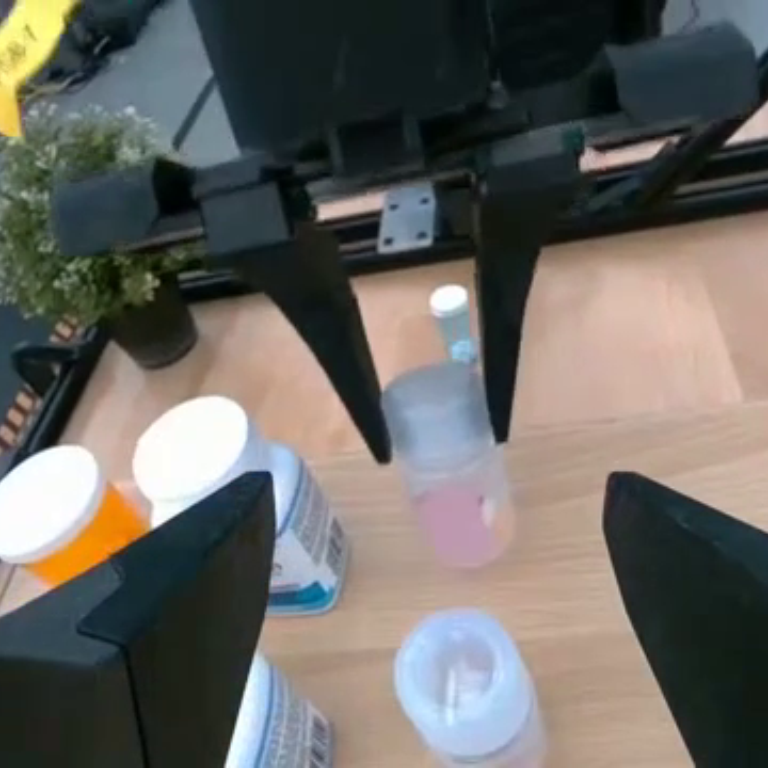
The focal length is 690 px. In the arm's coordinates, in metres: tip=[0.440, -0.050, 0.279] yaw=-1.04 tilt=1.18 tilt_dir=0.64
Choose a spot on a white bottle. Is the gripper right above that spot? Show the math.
White bottle: pixel (464, 683)
Spot straight below the gripper: (501, 712)
Offset right in the picture ≈ -0.007 m
Offset up in the picture ≈ 0.005 m
Picture right, in the arm's axes = (cos(yaw), sin(yaw)) = (cos(-1.04), sin(-1.04)) = (0.506, -0.862)
Picture up, in the arm's axes = (-sin(yaw), cos(yaw)) = (0.862, 0.506)
Move = offset right × picture right + offset up × picture up = -0.007 × (0.506, -0.862) + 0.005 × (0.862, 0.506) = (0.001, 0.009) m
Goal = tip + move = (0.440, -0.050) + (0.001, 0.009) = (0.441, -0.041) m
Distance to move = √(0.001² + 0.009²) = 0.009 m
Lined up (within 0.02 m)? 0.009 < 0.02, so yes
